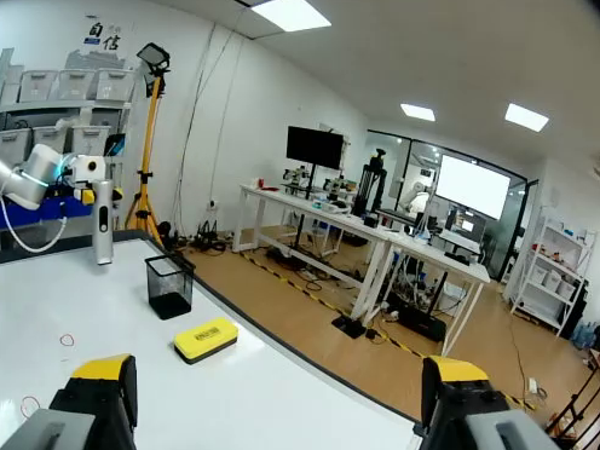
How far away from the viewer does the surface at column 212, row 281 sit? 2042mm.
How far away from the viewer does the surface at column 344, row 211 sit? 2089mm.
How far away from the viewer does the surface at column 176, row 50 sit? 1957mm.
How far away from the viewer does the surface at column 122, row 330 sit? 332mm.
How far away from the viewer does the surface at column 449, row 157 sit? 1762mm.
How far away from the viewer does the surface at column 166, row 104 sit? 2119mm.
